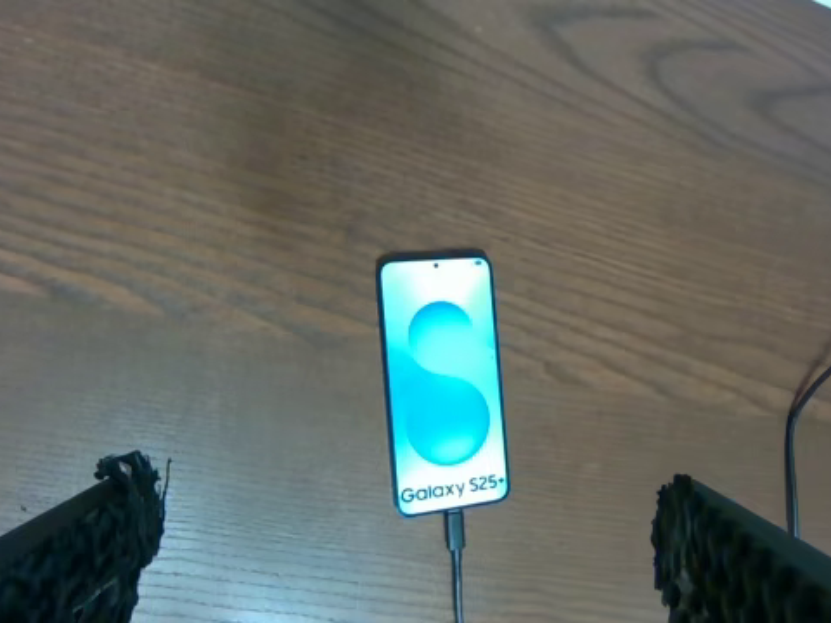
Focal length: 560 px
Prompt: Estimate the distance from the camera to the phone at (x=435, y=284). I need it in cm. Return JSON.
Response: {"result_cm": 35.5}

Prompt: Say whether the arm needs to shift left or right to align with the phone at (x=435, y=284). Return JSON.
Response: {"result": "right"}

